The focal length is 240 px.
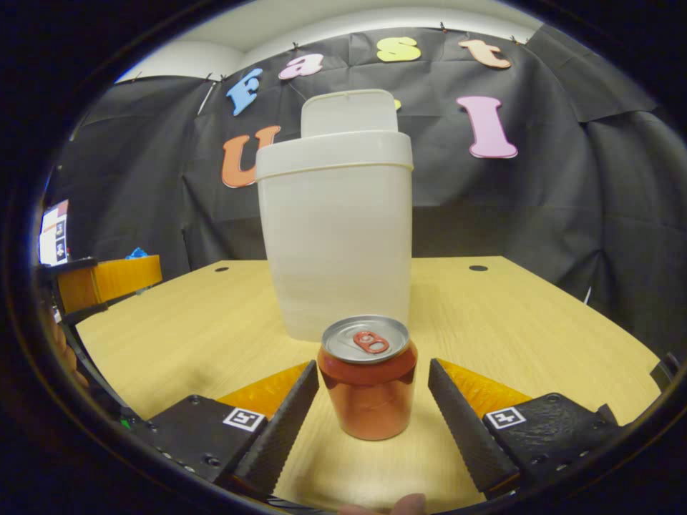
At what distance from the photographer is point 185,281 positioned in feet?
2.190

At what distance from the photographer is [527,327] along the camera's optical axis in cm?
24.6

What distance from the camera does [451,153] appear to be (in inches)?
23.24

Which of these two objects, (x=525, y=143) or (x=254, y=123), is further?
(x=254, y=123)

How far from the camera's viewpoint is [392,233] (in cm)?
25.7

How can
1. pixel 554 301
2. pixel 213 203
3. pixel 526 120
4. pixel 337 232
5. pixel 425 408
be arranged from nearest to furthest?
pixel 425 408 < pixel 337 232 < pixel 554 301 < pixel 526 120 < pixel 213 203

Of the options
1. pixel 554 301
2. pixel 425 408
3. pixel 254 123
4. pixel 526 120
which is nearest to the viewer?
pixel 425 408

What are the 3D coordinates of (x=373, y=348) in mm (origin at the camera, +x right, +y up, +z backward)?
(17, -61, -125)

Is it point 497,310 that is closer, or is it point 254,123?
point 497,310

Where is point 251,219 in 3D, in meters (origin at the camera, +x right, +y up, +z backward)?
(-0.382, 0.176, -0.881)

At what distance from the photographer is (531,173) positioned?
0.494 m

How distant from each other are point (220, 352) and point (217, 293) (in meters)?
0.296

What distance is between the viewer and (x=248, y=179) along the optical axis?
857mm

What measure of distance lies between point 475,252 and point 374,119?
553mm

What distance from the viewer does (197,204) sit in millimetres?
956

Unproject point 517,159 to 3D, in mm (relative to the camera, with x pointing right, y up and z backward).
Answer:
(531, 367, -500)

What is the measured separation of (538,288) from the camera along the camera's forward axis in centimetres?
35.8

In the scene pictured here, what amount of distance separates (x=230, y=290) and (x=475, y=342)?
0.575m

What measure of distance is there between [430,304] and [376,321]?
27.4cm

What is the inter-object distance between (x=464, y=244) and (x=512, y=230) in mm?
177

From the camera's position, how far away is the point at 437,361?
124 mm

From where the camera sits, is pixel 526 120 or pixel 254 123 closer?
pixel 526 120

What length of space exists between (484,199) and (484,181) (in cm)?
6.6
